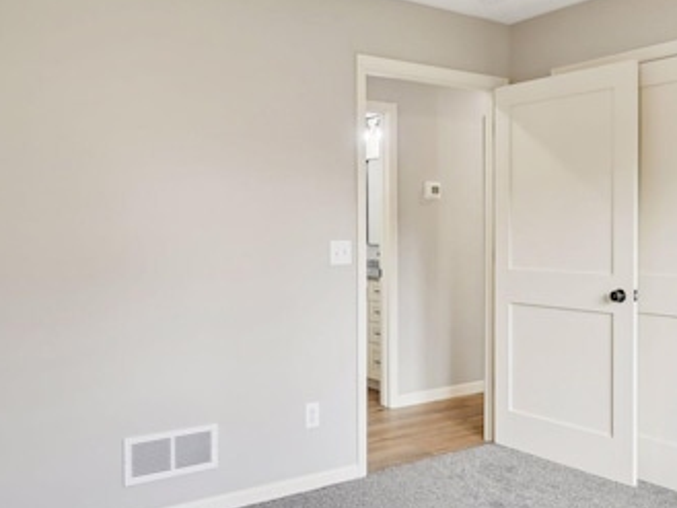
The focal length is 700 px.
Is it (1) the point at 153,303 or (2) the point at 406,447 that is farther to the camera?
(2) the point at 406,447

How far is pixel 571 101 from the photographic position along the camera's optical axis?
3.51 meters

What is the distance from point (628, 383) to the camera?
329cm

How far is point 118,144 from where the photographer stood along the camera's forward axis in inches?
116

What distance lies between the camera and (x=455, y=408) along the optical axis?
16.1ft

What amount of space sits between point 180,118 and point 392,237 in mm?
2238

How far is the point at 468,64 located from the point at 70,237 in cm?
232

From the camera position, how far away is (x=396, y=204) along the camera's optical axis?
5.00 metres

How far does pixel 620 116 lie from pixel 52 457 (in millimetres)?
2887

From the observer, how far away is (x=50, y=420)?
2831mm

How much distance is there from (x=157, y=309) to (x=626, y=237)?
2.17 metres

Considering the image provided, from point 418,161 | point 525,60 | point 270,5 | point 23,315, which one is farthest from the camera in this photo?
point 418,161

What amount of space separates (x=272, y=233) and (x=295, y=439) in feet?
3.25

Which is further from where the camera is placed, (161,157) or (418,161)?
(418,161)

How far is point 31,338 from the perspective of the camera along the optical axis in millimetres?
2790

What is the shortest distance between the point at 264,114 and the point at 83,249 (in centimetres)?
100

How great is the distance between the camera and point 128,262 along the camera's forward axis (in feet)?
9.72

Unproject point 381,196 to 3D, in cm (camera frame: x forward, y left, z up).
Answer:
(505, -32, 42)

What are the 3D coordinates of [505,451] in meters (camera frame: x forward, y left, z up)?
(3.87, -0.93, -1.10)

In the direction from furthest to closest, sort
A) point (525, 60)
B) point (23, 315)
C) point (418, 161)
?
point (418, 161), point (525, 60), point (23, 315)

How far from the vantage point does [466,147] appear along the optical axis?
5214 millimetres

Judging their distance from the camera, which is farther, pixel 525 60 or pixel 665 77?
pixel 525 60

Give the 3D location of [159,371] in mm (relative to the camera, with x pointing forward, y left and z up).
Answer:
(3050, 742, -490)
